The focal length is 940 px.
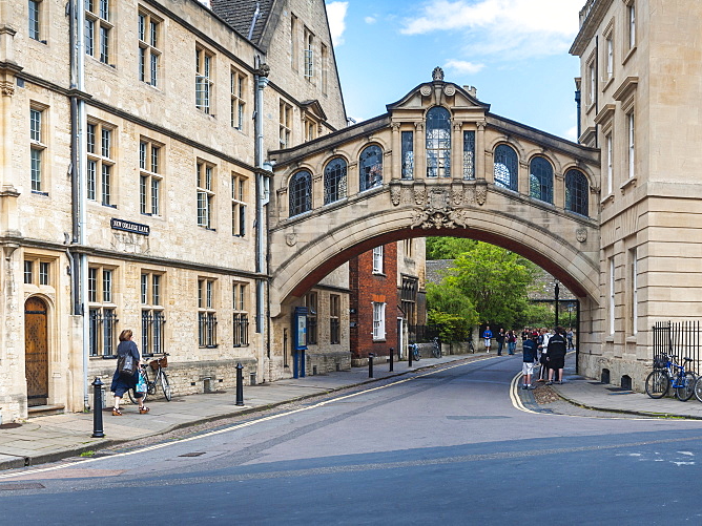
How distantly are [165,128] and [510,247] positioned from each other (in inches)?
492

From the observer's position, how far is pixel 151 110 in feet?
74.6

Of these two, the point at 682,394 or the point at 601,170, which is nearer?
the point at 682,394

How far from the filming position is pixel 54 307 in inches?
743

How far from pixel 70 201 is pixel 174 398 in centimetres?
598

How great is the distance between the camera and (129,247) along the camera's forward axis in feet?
70.7

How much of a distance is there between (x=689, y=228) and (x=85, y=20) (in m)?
14.8

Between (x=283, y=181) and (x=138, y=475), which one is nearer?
(x=138, y=475)

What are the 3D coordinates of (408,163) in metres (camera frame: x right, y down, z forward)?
(1.77, -3.10, 29.32)

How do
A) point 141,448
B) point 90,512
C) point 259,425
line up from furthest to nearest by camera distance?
point 259,425 > point 141,448 > point 90,512

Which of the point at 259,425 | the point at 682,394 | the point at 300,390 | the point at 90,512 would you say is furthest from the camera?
the point at 300,390

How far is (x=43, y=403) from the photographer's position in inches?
733

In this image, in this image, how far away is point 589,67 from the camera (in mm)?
33793

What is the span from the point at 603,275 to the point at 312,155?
379 inches

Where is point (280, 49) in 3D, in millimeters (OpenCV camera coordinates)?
(-2346, -7047, 31034)

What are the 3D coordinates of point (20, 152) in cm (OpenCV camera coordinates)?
(-628, -210, 1770)

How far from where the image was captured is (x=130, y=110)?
21767 mm

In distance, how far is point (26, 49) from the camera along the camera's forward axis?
18.0m

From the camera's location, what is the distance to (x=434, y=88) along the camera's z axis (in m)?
29.0

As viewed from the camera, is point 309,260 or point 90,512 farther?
point 309,260

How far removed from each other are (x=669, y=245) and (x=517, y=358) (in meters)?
35.0

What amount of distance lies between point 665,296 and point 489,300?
1782 inches

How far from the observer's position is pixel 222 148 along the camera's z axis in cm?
2680
